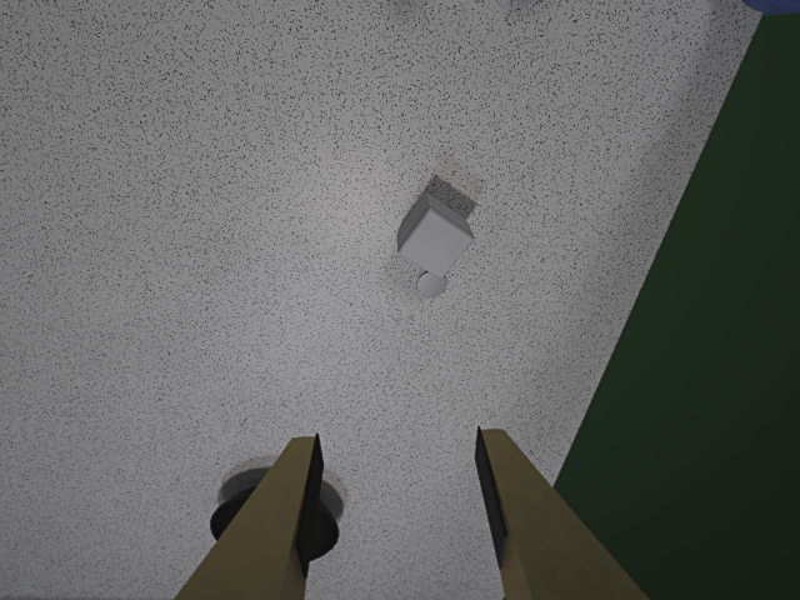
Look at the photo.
Query: With a tolerance of 0.02 m, is the gripper pointed at the block? Answer yes or no.
Result: No
Query: How should the TCP move vertically in its camera image, up or down, to point straight at the point at (264, 89)?
Result: Camera frame says up.
Query: What's the left-right separation from the fingertips to the coin, in m?
Result: I'd say 0.031 m to the right.
Query: how far is the coin in front of gripper along the direction its pointing
Answer in m.
Result: 0.218 m or so.
